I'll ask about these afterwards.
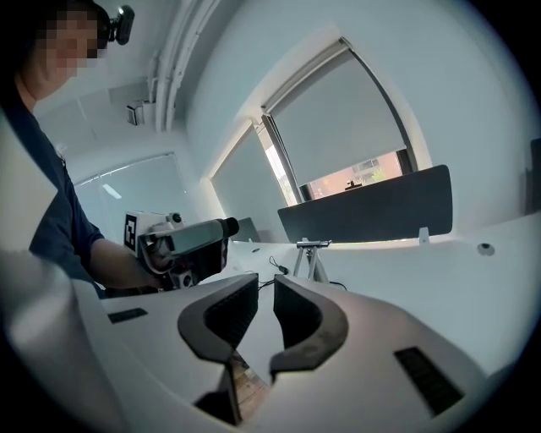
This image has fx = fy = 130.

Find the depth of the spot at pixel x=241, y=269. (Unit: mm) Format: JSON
{"result_mm": 806}
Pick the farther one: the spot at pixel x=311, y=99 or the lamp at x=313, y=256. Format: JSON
{"result": "spot at pixel x=311, y=99"}
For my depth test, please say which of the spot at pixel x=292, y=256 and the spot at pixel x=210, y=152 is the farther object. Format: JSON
{"result": "spot at pixel x=210, y=152"}
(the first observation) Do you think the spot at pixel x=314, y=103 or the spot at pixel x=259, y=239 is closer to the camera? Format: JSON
{"result": "spot at pixel x=314, y=103"}
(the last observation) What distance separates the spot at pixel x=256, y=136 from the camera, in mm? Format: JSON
{"result_mm": 1000}
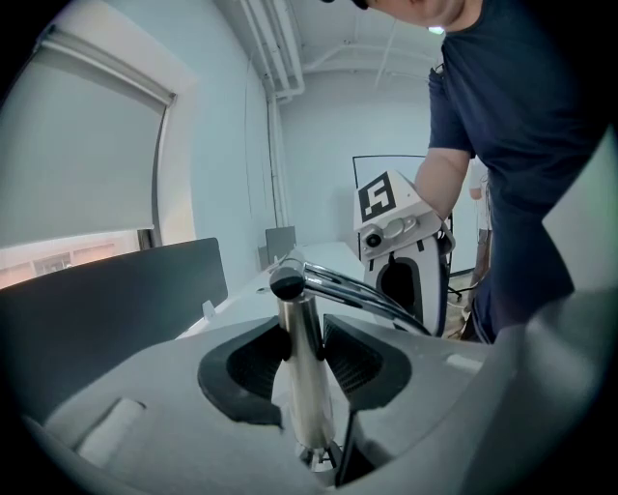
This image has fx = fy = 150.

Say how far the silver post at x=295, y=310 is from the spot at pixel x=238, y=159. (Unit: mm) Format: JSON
{"result_mm": 1055}
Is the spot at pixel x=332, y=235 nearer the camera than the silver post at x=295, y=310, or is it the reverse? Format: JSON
{"result": "silver post at x=295, y=310"}
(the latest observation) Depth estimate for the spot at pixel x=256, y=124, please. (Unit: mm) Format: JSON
{"result_mm": 1083}
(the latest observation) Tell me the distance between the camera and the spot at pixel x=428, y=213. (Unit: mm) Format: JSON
{"result_mm": 135}
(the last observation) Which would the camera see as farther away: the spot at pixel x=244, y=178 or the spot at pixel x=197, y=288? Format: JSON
{"result": "spot at pixel x=244, y=178"}
